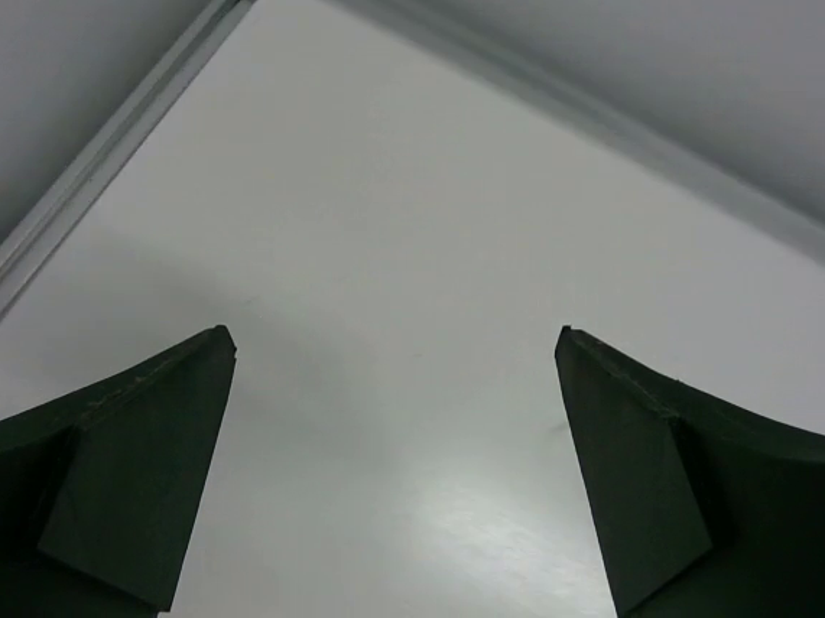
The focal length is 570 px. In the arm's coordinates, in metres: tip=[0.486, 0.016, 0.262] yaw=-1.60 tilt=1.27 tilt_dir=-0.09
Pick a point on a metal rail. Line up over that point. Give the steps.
Metal rail: pixel (97, 169)
Where the gripper would land: (344, 440)
Error right in the picture ~ -0.186 m
Error up in the picture ~ 0.188 m
Picture right, in the arm's axes = (cos(yaw), sin(yaw)) = (cos(-1.60), sin(-1.60)) = (-0.029, -1.000)
Picture up, in the arm's axes = (-sin(yaw), cos(yaw)) = (1.000, -0.029)
Move = error right * picture right + error up * picture up = -0.186 * (-0.029, -1.000) + 0.188 * (1.000, -0.029) = (0.193, 0.181) m
Goal = tip + move = (0.486, 0.016) + (0.193, 0.181) = (0.679, 0.197) m
Distance to move = sqrt(0.193**2 + 0.181**2) = 0.265 m
Lined up already (within 0.02 m)? 0.265 >= 0.02, so no
